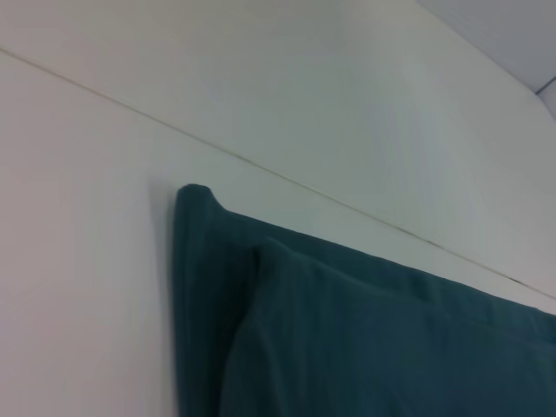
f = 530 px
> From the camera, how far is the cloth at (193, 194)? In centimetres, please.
I'd say 27.7 centimetres.
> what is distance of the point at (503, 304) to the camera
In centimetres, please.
The camera is 42.0 centimetres from the point at (503, 304).
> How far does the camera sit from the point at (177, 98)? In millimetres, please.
Roughly 325 millimetres from the viewpoint.
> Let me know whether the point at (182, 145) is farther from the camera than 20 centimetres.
yes
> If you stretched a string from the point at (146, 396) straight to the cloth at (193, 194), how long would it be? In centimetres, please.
Approximately 11.0 centimetres.
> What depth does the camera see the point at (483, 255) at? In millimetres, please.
Around 457 millimetres.
